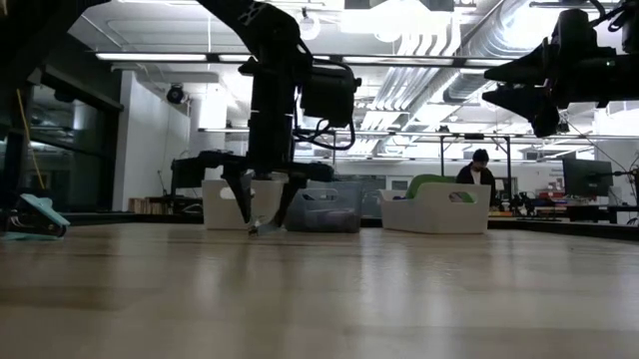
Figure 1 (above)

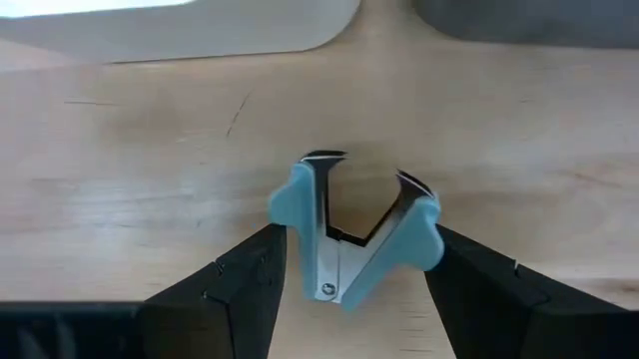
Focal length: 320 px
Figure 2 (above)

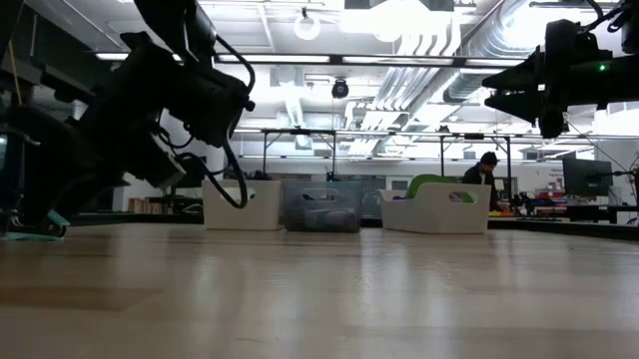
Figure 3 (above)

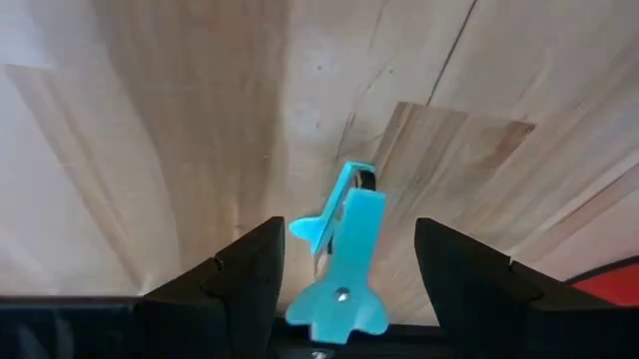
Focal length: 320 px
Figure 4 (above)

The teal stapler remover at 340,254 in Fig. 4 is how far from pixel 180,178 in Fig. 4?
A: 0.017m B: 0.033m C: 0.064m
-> C: 0.064m
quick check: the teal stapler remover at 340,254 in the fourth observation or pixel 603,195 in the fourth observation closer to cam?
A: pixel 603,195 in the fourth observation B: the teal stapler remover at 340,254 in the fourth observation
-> B: the teal stapler remover at 340,254 in the fourth observation
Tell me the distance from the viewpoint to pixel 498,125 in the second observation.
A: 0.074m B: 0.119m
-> B: 0.119m
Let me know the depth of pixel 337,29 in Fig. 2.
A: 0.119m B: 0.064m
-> A: 0.119m
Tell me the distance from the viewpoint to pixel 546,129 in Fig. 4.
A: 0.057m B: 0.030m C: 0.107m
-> C: 0.107m
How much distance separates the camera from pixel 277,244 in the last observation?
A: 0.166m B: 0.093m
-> B: 0.093m
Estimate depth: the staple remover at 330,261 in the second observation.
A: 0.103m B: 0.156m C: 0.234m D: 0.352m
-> A: 0.103m
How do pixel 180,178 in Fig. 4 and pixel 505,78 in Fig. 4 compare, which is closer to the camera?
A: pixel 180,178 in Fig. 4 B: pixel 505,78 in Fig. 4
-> B: pixel 505,78 in Fig. 4
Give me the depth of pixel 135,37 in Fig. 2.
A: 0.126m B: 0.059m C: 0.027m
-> A: 0.126m
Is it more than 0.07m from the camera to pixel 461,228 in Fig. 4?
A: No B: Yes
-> B: Yes
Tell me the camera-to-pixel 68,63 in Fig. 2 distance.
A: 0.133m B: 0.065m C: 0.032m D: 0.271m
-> A: 0.133m
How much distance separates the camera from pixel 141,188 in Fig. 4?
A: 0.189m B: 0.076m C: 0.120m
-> C: 0.120m
